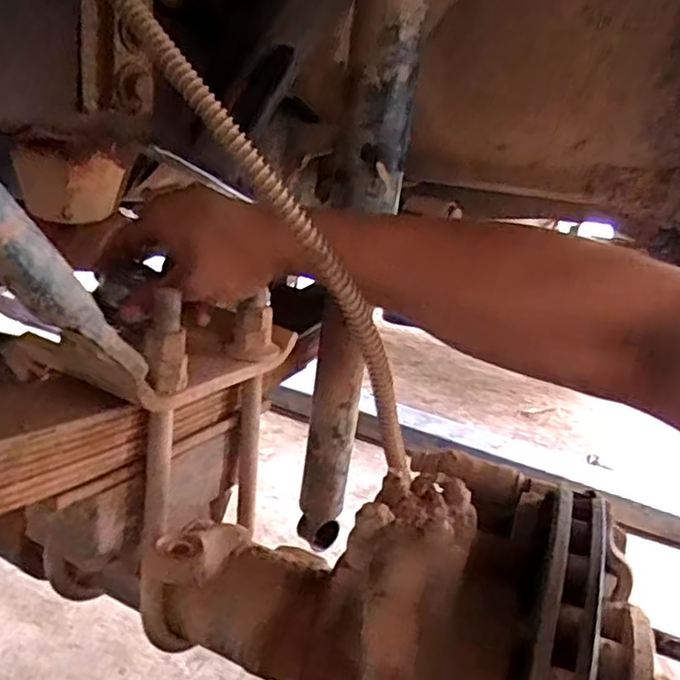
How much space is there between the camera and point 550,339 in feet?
1.191

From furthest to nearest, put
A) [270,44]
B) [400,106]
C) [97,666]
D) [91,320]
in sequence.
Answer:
[97,666], [270,44], [400,106], [91,320]

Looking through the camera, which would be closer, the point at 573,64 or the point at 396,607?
the point at 396,607

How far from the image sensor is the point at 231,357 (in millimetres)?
473

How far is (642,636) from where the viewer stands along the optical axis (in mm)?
365

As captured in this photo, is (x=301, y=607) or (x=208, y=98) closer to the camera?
(x=208, y=98)

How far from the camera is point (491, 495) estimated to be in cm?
50.1

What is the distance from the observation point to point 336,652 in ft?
1.191

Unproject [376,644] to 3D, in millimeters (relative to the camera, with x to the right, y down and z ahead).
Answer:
(18, 148, 327)

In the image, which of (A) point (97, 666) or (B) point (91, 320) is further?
(A) point (97, 666)

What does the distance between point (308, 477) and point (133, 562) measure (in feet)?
0.646

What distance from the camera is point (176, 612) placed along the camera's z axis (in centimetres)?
47.4

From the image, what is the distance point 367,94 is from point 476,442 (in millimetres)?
1489

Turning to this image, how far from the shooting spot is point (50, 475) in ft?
1.181

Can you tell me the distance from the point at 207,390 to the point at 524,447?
1.513 m

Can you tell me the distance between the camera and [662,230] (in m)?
0.836

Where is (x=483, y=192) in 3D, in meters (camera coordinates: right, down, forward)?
(0.206, -0.212, 0.929)

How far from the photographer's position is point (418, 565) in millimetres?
347

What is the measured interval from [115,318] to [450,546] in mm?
251

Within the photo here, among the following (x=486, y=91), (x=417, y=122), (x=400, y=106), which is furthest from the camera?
(x=417, y=122)

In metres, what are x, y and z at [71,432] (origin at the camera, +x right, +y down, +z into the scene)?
(-0.149, 0.051, 0.367)

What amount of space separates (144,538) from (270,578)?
3.54 inches

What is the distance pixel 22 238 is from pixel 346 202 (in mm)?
296
